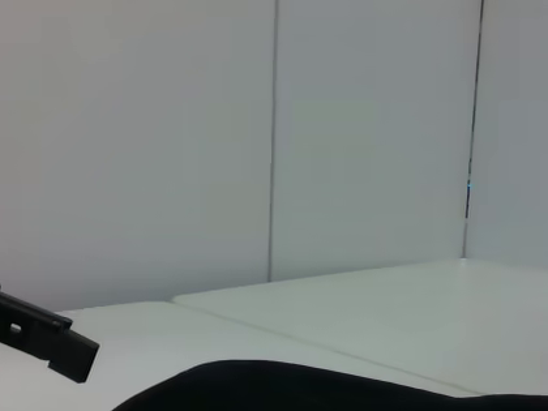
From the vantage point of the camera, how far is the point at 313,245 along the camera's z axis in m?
1.15

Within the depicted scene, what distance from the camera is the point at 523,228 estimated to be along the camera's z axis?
4.095 feet

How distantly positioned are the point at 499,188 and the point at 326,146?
1.068 feet

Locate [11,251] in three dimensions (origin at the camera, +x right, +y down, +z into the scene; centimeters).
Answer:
(-29.6, 5.2, 90.6)

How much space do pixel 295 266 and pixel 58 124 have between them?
0.39 metres

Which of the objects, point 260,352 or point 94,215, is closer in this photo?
point 260,352

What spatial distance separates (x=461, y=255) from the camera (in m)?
1.34

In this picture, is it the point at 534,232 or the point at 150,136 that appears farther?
the point at 534,232

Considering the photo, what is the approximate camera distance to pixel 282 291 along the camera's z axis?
3.333 ft

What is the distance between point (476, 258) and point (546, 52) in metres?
0.35

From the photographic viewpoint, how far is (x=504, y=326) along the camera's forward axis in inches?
33.34

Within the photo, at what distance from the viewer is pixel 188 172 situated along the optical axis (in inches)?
40.19

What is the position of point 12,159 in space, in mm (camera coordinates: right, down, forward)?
(-290, -50, 898)

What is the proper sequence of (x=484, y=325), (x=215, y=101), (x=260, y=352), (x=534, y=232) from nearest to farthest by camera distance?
(x=260, y=352) → (x=484, y=325) → (x=215, y=101) → (x=534, y=232)

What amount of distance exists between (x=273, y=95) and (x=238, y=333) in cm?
41.0

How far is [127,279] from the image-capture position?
0.99m

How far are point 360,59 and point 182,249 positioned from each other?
0.39 meters

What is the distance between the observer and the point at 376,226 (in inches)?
48.02

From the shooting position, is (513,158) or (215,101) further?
(513,158)

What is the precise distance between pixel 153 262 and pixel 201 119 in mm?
194

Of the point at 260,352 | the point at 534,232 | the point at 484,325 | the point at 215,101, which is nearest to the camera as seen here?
the point at 260,352

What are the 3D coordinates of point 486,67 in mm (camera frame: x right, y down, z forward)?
(344, -224, 1291)

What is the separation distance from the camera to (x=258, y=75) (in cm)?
106.5
